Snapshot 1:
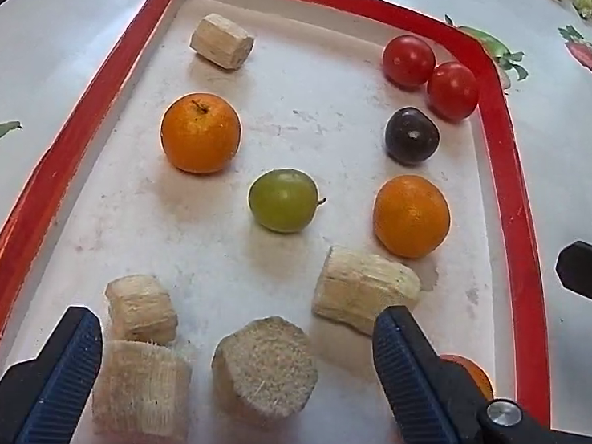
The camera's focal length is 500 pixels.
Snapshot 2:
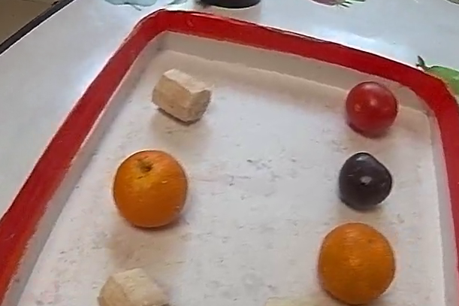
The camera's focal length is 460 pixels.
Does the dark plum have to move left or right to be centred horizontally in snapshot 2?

left

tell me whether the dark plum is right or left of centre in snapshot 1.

right

